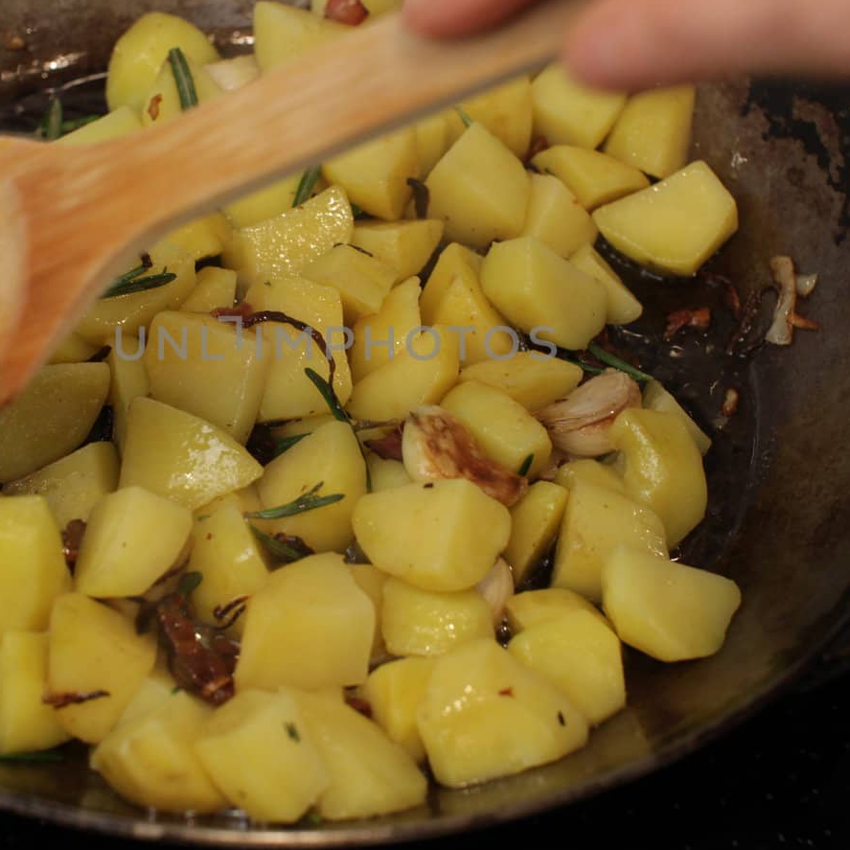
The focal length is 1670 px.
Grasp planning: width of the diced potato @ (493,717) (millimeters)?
Roughly 25 mm

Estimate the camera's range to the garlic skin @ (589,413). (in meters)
Roughly 0.367 m

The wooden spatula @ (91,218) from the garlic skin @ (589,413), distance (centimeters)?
Roughly 12.6 cm

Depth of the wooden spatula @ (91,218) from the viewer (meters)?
Roughly 0.300 m

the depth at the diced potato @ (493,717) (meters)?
Roughly 0.306 m

